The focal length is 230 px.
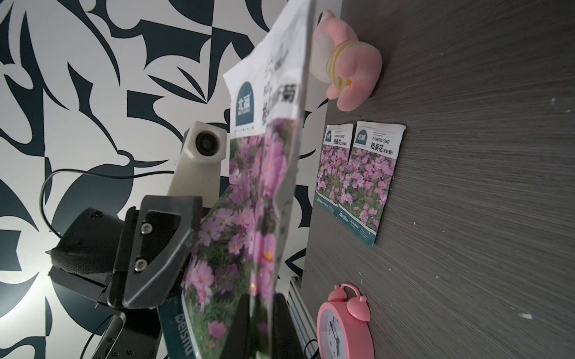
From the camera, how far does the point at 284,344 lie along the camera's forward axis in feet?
0.222

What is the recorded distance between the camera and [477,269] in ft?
0.755

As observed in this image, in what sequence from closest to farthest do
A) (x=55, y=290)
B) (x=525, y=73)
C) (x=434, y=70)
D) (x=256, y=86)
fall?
(x=256, y=86) < (x=525, y=73) < (x=434, y=70) < (x=55, y=290)

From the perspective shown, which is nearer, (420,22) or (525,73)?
(525,73)

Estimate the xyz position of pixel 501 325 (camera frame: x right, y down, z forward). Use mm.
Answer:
(174, 112, 212)

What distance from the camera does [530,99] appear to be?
204 millimetres

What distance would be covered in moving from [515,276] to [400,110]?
20.8 cm

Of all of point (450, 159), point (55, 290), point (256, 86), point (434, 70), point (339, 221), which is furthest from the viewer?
point (55, 290)

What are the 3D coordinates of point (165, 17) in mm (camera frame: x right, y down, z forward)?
(-276, -340, 482)

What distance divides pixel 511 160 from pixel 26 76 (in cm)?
80.0

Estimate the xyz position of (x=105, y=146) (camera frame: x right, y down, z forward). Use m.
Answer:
(-0.429, -0.073, 0.495)

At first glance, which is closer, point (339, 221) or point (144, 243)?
point (144, 243)

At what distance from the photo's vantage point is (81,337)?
1.843 ft

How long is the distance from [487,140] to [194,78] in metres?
0.534

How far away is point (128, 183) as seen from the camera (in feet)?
1.715

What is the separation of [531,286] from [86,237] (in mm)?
362

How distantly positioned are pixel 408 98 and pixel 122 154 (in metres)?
0.588

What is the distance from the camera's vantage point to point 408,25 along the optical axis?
329 millimetres

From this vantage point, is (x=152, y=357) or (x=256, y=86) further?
(x=152, y=357)

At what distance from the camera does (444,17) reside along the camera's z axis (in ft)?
0.919

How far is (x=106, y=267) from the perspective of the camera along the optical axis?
191mm

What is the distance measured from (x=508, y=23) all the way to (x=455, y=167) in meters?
0.123

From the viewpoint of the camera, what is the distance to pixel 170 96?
0.514 metres
